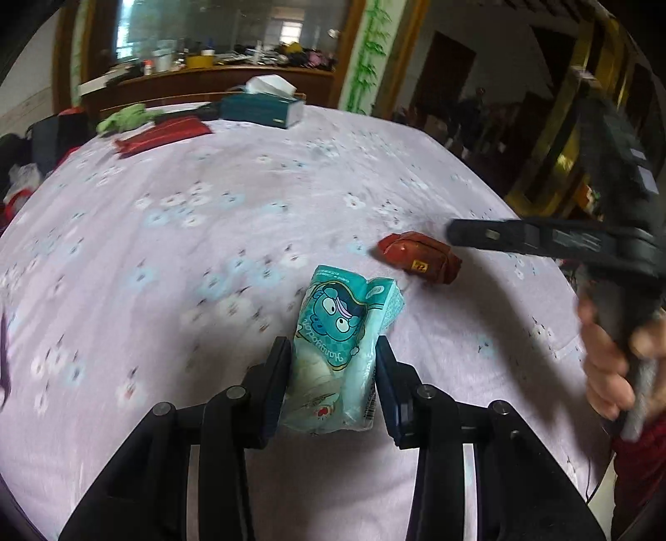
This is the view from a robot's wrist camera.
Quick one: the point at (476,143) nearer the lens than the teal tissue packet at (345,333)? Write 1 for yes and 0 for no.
0

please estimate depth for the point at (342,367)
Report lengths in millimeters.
101 mm.

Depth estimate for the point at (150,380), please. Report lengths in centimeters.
11.4 cm.

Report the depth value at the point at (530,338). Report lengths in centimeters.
19.8 cm.

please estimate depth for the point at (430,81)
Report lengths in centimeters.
334.7 cm.

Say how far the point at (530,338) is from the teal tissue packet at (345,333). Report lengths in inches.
8.6 in.

